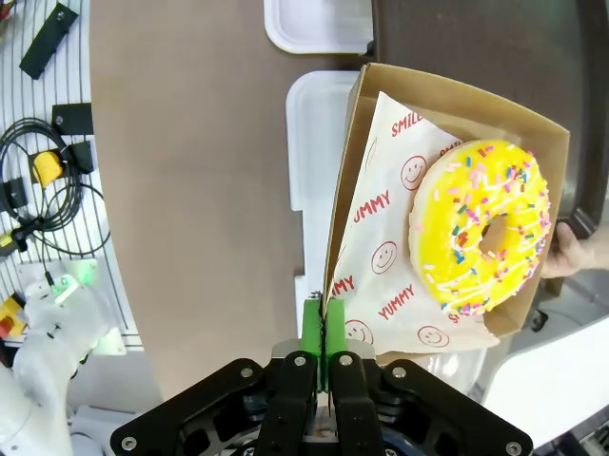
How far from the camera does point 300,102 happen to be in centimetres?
41.4

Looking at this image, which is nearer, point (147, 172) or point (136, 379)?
point (147, 172)

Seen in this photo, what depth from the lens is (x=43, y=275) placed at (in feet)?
1.906

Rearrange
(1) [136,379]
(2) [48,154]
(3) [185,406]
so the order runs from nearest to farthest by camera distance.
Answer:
(3) [185,406]
(2) [48,154]
(1) [136,379]

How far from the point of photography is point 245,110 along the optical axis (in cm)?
42.7

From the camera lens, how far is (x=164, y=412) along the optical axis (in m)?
0.084

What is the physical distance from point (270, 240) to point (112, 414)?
182.6 cm

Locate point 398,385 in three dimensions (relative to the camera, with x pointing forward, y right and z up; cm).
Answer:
(9.6, 2.8, -4.5)

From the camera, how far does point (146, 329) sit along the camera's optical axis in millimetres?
517

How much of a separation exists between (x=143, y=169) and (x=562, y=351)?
1046 millimetres

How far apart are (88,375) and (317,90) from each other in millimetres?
1907

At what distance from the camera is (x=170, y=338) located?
52.8cm

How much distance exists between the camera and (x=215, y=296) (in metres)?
0.511

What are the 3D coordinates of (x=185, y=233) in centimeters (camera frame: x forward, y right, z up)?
(47.3, -16.9, 0.3)

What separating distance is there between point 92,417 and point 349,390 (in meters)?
2.149

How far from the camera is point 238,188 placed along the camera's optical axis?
0.461 metres

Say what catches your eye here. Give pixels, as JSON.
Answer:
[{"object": "brown cardboard box", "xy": [344, 204]}, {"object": "yellow sprinkled donut", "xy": [480, 229]}]

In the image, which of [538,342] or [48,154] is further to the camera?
[538,342]
